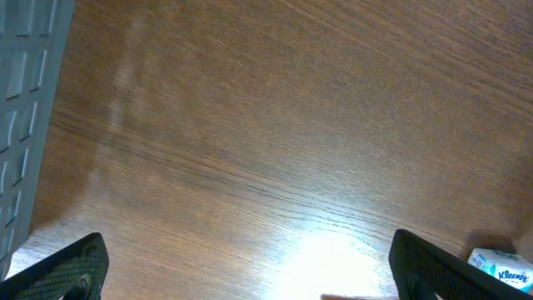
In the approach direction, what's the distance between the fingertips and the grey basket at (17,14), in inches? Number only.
3.5
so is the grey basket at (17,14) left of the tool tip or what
yes
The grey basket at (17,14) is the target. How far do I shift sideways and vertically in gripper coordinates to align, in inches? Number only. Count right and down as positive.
-4.6, -2.7
